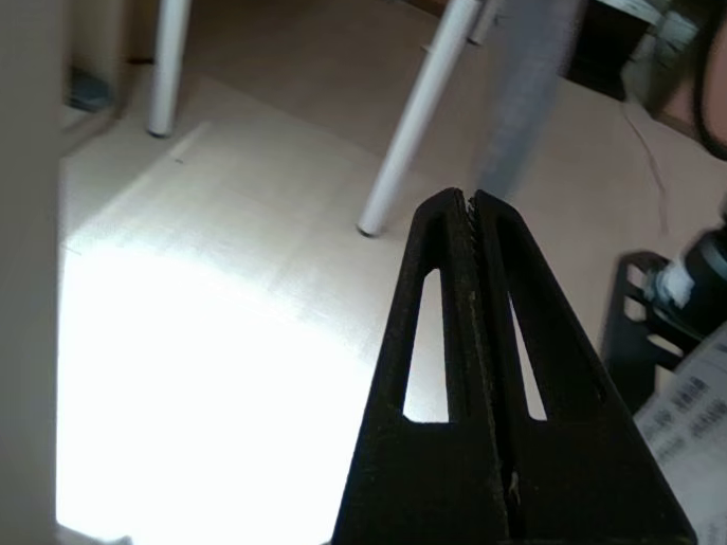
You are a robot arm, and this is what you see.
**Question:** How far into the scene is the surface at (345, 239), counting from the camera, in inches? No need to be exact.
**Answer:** approximately 53 inches

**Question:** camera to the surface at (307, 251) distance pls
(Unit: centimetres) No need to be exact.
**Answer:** approximately 129 centimetres

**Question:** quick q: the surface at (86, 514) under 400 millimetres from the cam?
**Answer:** no

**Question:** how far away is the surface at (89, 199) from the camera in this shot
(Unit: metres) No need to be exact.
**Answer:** approximately 1.20 metres

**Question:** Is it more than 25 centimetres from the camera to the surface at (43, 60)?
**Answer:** yes

